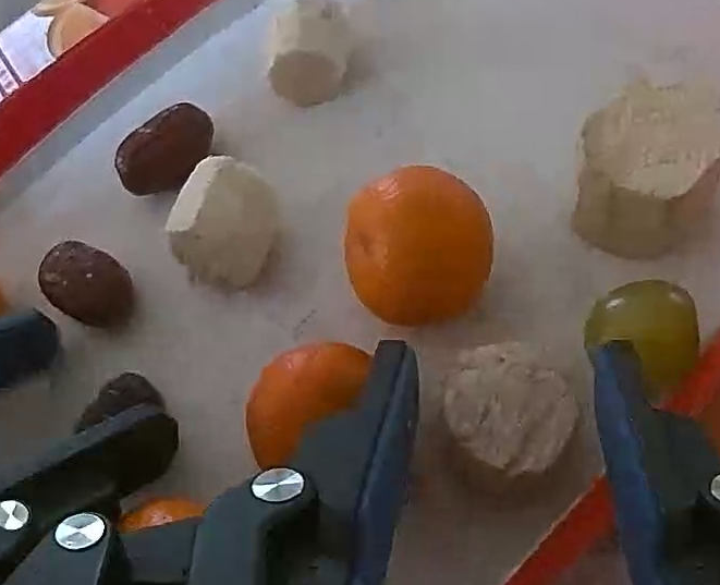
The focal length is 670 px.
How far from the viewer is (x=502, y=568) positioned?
130mm

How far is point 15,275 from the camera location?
0.19 m

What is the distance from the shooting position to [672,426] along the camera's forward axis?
0.281 ft

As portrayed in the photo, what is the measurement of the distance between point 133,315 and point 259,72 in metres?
0.09

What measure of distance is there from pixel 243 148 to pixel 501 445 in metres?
0.12

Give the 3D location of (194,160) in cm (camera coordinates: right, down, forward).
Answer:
(-4.9, -3.6, 18.8)

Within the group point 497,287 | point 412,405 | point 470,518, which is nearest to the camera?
point 412,405

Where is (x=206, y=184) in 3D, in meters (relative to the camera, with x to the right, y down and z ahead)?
(-0.038, -0.025, 0.160)

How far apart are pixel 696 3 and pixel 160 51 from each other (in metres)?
0.19

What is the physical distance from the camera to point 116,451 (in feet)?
0.45

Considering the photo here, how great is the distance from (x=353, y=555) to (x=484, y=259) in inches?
3.20

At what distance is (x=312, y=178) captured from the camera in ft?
0.61

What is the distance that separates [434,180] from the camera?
14.1 cm

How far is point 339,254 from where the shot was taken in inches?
6.82

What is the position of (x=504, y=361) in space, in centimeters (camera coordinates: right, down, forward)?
(2.8, 1.4, 13.1)

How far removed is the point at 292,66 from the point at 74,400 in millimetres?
112

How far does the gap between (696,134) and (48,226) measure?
0.19 metres

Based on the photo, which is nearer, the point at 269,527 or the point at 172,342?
the point at 269,527

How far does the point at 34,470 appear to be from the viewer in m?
0.12

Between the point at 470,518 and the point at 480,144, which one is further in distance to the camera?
the point at 480,144

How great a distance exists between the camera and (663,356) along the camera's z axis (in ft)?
0.42

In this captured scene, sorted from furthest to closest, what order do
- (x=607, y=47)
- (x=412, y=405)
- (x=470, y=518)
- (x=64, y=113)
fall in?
(x=64, y=113), (x=607, y=47), (x=470, y=518), (x=412, y=405)
